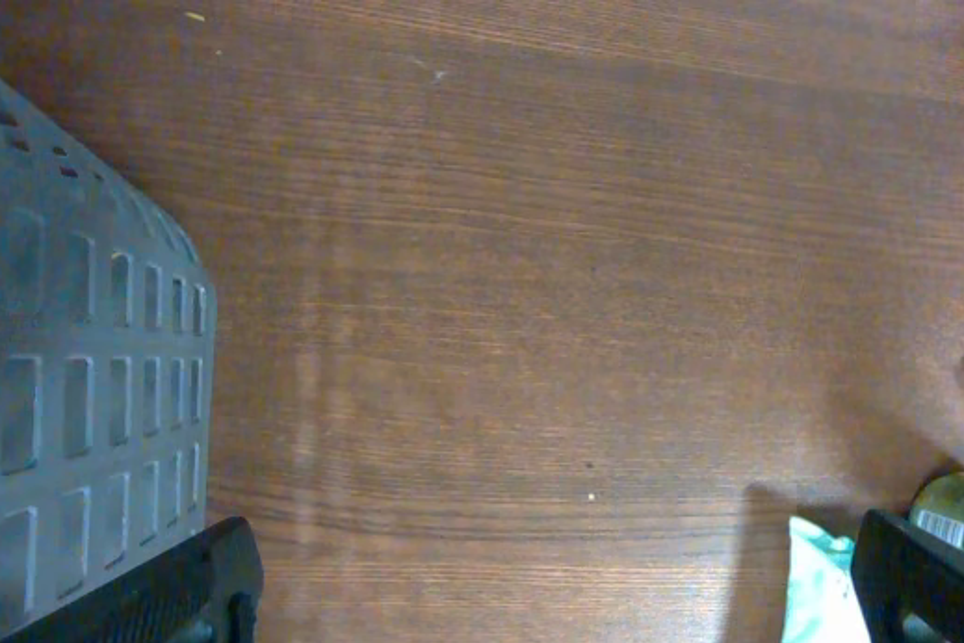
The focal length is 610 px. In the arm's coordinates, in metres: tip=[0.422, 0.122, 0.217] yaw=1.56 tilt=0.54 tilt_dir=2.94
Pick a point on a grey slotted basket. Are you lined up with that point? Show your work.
Grey slotted basket: pixel (90, 313)
Where the gripper would land: (508, 430)
Offset right in the picture ≈ -0.132 m
Offset up in the picture ≈ 0.045 m
Picture right, in the arm's axes = (cos(yaw), sin(yaw)) = (cos(1.56), sin(1.56)) = (0.011, 1.000)
Picture up, in the arm's axes = (-sin(yaw), cos(yaw)) = (-1.000, 0.011)
Move = offset right · picture right + offset up · picture up = -0.132 · (0.011, 1.000) + 0.045 · (-1.000, 0.011) = (-0.046, -0.132) m
Target = tip + move = (0.422, 0.122) + (-0.046, -0.132) = (0.376, -0.010) m
Distance to move = √((-0.046)² + (-0.132)²) = 0.140 m
Lined up (within 0.02 m)? 0.140 ≥ 0.02, so no
